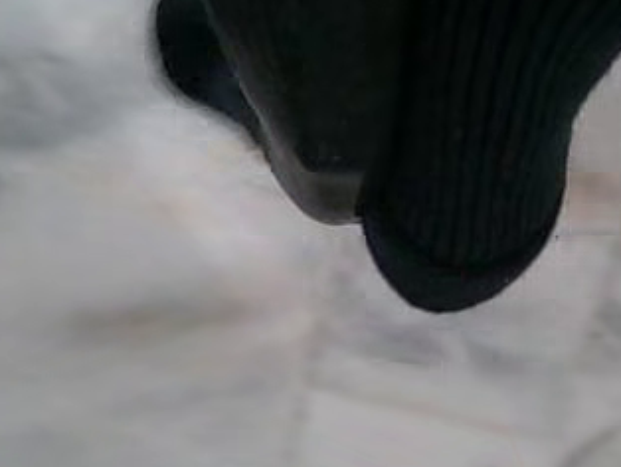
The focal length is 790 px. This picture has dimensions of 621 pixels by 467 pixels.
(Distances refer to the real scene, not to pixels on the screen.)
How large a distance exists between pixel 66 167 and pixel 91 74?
0.265 feet

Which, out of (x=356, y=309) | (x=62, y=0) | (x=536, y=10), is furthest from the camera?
(x=356, y=309)

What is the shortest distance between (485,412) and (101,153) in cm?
45.4

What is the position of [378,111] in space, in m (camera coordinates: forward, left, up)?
(0.066, -0.006, 0.010)

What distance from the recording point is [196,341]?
0.75 metres

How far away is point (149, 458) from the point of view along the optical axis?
0.79 m

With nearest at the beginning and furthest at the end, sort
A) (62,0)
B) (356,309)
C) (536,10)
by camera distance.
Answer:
(536,10), (62,0), (356,309)

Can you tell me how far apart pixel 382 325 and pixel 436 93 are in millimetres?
707

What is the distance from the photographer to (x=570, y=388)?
81.1 centimetres

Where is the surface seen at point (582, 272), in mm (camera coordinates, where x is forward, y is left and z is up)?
(773, -272, -38)

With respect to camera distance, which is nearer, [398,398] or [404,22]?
[404,22]

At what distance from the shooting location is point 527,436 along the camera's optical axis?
32.37 inches

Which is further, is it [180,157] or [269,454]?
[269,454]

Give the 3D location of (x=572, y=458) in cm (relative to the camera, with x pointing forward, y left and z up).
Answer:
(84.0, -28.9, -24.7)

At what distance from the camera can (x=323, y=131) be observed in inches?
2.71

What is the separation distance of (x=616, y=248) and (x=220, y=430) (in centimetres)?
43.4

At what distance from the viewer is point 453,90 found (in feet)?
0.21

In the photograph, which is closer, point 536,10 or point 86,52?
point 536,10

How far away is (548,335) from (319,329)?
0.775 ft

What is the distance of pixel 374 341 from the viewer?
0.77 m

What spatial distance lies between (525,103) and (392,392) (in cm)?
74.6

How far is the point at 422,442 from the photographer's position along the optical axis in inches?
31.86

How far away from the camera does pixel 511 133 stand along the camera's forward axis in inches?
2.58
